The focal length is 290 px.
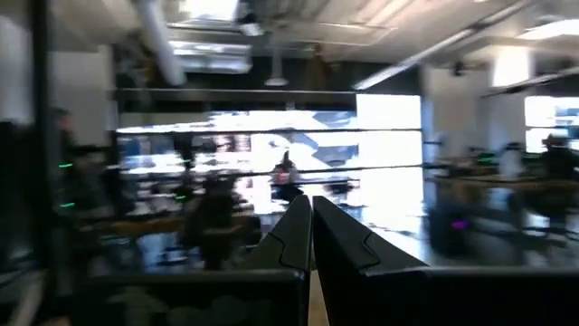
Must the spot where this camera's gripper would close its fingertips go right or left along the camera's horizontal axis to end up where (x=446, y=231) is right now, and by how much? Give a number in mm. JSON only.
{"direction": "right", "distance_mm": 1782}

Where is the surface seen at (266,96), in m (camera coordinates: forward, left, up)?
(4.067, 0.304, 0.887)

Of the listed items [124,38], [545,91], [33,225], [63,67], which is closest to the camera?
[33,225]

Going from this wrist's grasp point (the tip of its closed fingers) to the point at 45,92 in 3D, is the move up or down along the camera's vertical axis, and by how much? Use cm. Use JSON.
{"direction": "up", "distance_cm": 16.6}

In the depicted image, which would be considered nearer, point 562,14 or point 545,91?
point 562,14

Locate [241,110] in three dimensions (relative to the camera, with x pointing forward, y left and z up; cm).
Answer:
(399.2, 64.1, 68.7)

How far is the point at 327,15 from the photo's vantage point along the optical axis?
3.37 metres

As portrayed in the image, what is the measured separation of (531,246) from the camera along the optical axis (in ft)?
9.65

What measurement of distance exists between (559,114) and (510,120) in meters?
0.55

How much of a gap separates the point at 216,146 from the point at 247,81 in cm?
100.5

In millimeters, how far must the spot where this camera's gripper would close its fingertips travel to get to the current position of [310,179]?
3877

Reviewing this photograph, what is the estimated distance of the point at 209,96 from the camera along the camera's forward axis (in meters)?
3.96

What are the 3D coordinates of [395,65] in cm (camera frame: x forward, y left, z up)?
(426.1, -155.3, 138.0)

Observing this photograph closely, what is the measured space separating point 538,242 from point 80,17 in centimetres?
524.1

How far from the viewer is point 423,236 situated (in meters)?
3.63

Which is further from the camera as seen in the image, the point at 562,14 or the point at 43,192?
the point at 562,14

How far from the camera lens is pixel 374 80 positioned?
424.8cm

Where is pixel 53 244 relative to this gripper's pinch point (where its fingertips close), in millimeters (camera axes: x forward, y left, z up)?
(527, 522, -164)

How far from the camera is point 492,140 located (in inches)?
160.49

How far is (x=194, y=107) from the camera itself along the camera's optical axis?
3.89 metres

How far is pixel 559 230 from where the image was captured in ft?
9.60

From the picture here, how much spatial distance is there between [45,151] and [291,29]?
336.4cm

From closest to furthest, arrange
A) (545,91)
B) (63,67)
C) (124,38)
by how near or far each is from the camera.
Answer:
(63,67) < (124,38) < (545,91)

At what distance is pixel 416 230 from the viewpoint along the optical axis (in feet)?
12.52

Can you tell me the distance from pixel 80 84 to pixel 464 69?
4976 mm

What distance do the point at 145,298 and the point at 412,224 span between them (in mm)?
4335
